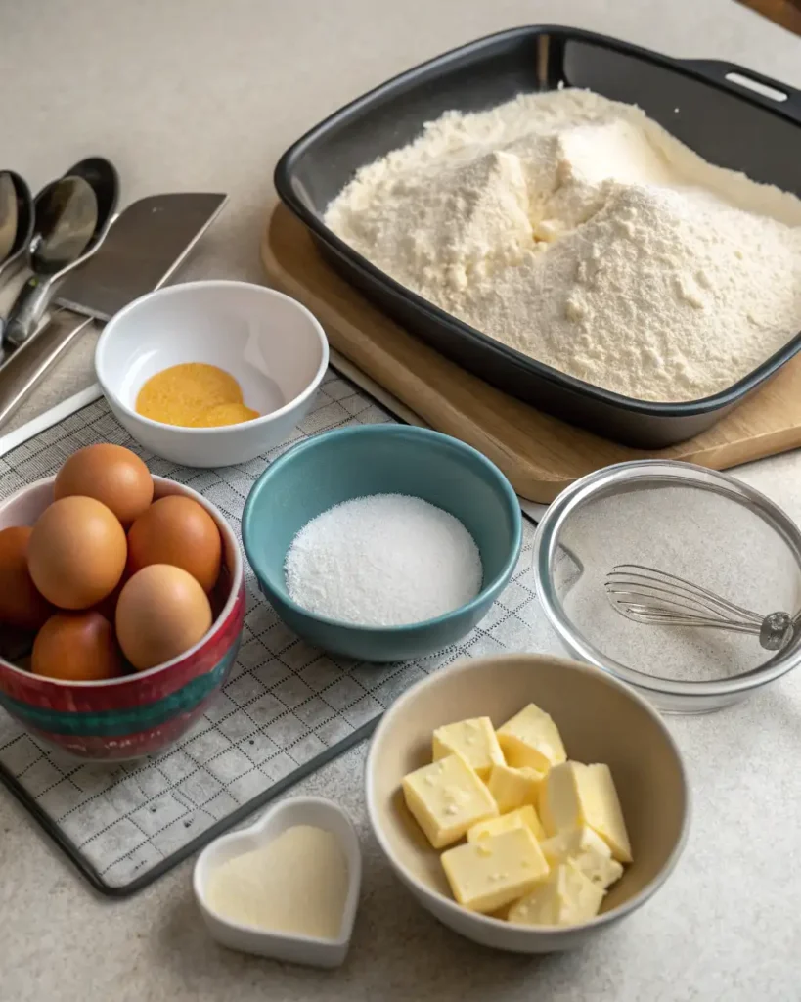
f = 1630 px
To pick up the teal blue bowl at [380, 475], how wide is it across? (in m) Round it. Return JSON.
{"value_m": 0.12}
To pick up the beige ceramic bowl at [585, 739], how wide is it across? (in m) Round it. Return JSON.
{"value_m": 0.14}
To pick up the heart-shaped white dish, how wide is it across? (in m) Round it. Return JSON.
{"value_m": 0.07}
